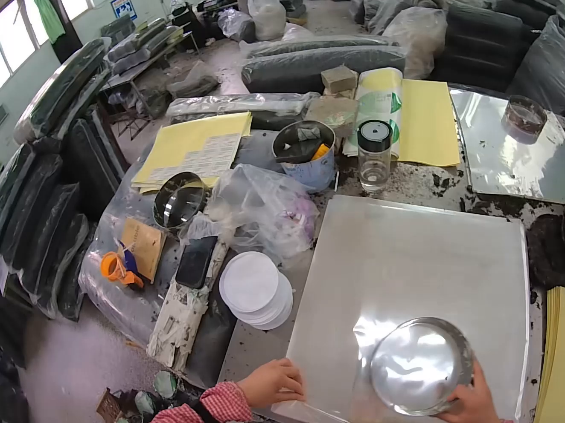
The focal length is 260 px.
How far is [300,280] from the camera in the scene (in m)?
0.58

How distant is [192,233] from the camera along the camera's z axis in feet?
1.92

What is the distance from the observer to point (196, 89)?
2.54 meters

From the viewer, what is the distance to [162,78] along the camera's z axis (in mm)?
2762

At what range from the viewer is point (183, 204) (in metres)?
0.76

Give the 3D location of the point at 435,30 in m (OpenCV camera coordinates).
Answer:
(1.072, -1.385, 1.374)

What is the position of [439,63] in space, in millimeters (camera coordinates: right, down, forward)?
(1204, -1215, 1592)

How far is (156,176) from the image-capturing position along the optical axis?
32.67 inches

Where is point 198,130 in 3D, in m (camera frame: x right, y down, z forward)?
(-0.313, -0.285, 0.893)

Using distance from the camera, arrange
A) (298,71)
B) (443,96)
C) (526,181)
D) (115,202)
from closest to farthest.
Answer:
1. (526,181)
2. (443,96)
3. (115,202)
4. (298,71)

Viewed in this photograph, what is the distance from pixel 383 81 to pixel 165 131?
0.86 metres

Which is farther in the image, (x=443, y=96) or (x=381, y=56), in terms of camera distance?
(x=381, y=56)

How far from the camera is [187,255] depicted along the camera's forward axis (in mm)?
587

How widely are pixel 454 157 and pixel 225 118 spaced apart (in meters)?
0.76

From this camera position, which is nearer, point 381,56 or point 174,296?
point 174,296

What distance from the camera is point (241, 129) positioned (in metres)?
0.84

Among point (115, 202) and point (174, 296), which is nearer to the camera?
point (174, 296)

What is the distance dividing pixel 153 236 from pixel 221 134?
405 millimetres

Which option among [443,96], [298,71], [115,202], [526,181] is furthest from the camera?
[298,71]

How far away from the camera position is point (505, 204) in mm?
508

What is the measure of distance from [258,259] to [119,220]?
58.1 centimetres

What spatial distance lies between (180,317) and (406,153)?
72.4cm

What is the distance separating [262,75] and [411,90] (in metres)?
0.67
